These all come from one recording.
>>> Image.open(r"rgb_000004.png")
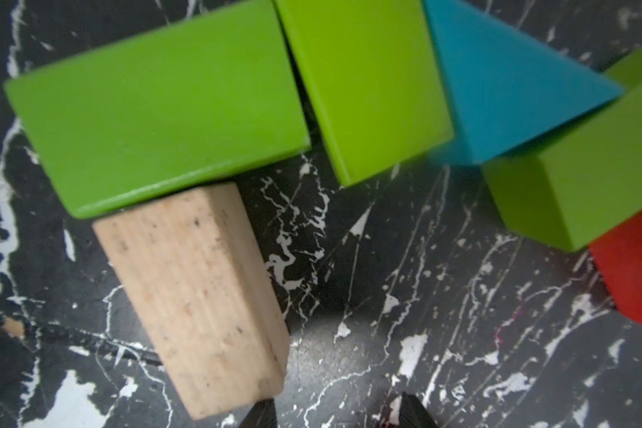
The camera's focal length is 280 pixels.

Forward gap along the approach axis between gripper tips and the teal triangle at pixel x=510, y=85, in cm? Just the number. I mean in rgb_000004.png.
1.4

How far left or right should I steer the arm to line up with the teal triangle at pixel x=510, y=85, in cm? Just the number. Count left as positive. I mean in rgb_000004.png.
-4.0

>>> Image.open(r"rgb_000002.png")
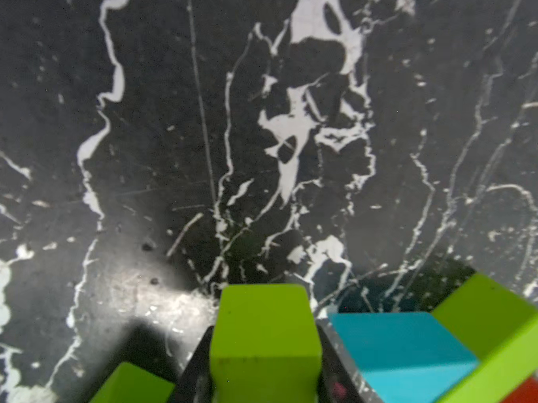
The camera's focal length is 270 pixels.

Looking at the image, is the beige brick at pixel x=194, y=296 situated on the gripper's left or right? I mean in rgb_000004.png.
left

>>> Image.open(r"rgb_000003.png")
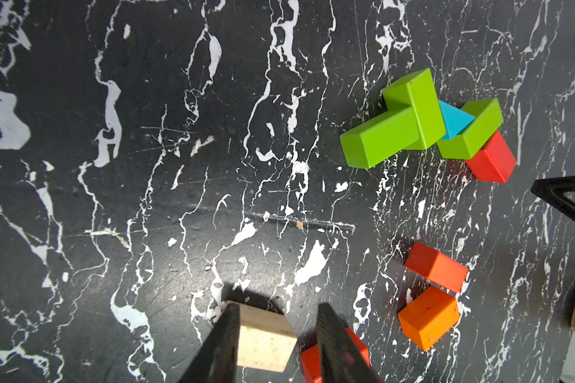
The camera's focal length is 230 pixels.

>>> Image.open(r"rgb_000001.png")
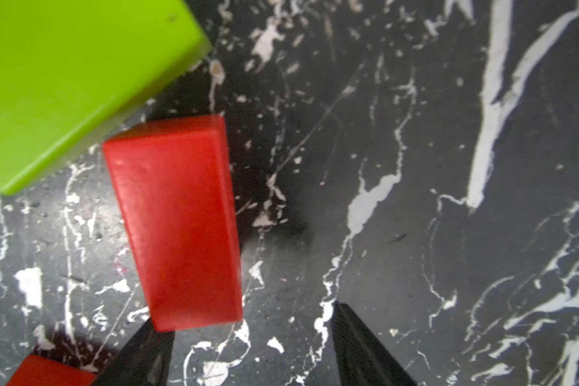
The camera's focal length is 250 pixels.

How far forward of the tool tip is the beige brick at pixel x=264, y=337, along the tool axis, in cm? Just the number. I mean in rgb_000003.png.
4.6

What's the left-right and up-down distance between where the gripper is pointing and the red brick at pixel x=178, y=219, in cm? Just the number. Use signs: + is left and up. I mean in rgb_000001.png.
(2.1, 4.9)

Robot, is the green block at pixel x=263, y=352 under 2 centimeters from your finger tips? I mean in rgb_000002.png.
nope

